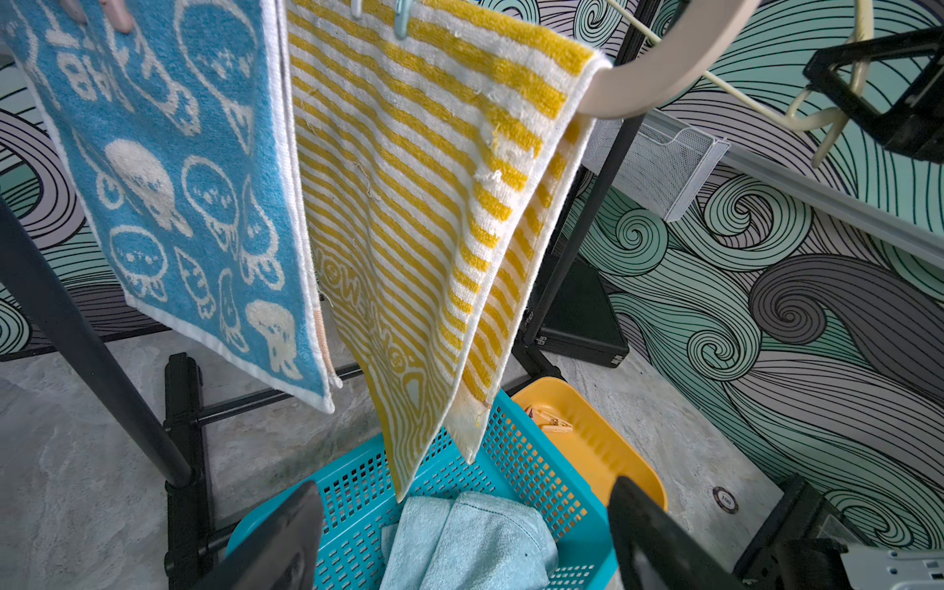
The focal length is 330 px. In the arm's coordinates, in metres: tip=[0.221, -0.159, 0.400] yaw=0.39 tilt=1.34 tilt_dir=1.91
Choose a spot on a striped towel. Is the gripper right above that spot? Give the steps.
Striped towel: pixel (440, 128)
Going straight down, the gripper lands: below the picture
Offset right in the picture: about -0.024 m
Offset up in the picture: about 0.159 m
Picture right, in the arm's axes = (cos(yaw), sin(yaw)) = (cos(0.39), sin(0.39)) = (0.925, 0.380)
Picture up, in the arm's axes = (-sin(yaw), cos(yaw)) = (-0.380, 0.925)
Move = offset right * picture right + offset up * picture up = -0.024 * (0.925, 0.380) + 0.159 * (-0.380, 0.925) = (-0.083, 0.138) m
Goal = tip + move = (0.221, -0.159) + (-0.083, 0.138) = (0.138, -0.021) m
Length of the move = sqrt((-0.083)^2 + 0.138^2) = 0.161 m
Lined up (within 0.02 m)? 0.161 >= 0.02, so no
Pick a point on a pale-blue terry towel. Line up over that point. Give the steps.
Pale-blue terry towel: pixel (165, 105)
Going straight down, the gripper lands: below the picture
Offset right in the picture: about -0.174 m
Offset up in the picture: about 0.165 m
Picture right, in the arm's axes = (cos(yaw), sin(yaw)) = (cos(0.39), sin(0.39)) = (0.925, 0.380)
Picture up, in the arm's axes = (-sin(yaw), cos(yaw)) = (-0.380, 0.925)
Move = offset right * picture right + offset up * picture up = -0.174 * (0.925, 0.380) + 0.165 * (-0.380, 0.925) = (-0.224, 0.087) m
Goal = tip + move = (0.221, -0.159) + (-0.224, 0.087) = (-0.003, -0.072) m
Length of the move = sqrt((-0.224)^2 + 0.087^2) = 0.240 m
Lined up to begin with (within 0.02 m)? 0.240 >= 0.02, so no
